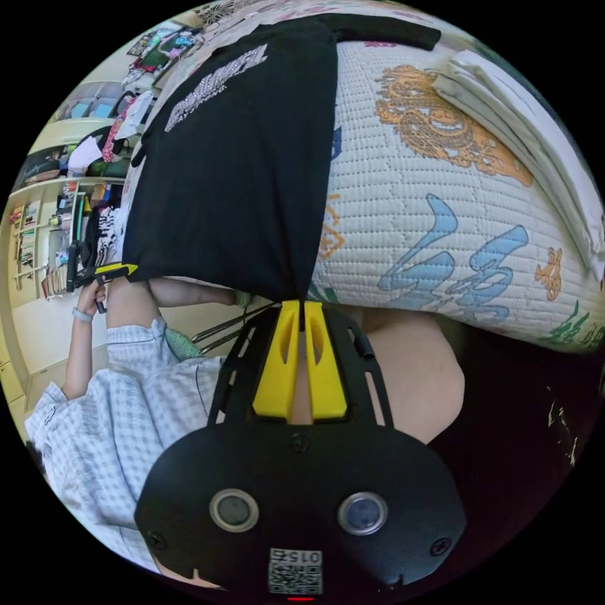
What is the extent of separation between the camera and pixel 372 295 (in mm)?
175

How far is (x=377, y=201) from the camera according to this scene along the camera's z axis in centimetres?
12.6

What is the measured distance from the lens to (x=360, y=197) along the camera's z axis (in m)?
0.13

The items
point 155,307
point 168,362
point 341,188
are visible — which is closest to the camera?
point 341,188

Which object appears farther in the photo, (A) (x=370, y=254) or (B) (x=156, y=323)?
(B) (x=156, y=323)

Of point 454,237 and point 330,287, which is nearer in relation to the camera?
point 454,237

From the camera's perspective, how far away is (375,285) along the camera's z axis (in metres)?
0.16

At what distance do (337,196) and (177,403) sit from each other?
1.101ft

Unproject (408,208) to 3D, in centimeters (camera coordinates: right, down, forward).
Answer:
(8.7, -8.1, 11.6)

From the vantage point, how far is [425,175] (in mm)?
101

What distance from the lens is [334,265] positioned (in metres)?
0.17

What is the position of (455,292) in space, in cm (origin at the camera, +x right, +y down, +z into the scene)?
(14.0, -1.3, 12.4)

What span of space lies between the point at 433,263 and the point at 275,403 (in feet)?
0.51

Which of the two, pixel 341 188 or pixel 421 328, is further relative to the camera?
pixel 421 328

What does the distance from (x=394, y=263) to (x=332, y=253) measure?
0.190 feet

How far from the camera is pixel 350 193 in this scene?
0.439 feet

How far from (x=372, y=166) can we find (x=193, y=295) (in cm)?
68.1

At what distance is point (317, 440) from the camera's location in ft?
0.15

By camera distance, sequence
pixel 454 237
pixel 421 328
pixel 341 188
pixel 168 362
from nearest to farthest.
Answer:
pixel 454 237 < pixel 341 188 < pixel 421 328 < pixel 168 362

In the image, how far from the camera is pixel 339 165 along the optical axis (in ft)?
0.43

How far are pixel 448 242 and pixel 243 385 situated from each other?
0.566 feet

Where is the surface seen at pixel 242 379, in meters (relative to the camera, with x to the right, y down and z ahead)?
(-0.025, 0.030, 0.069)

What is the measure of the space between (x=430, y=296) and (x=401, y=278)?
3.6cm
